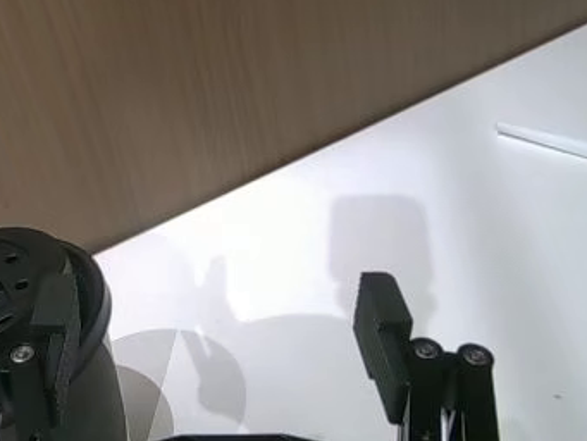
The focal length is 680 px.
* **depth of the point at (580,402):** 28.7 centimetres
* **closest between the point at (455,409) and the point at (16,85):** the point at (455,409)
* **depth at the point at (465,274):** 34.5 centimetres
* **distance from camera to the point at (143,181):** 40.8 centimetres
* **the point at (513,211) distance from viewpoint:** 38.6 centimetres
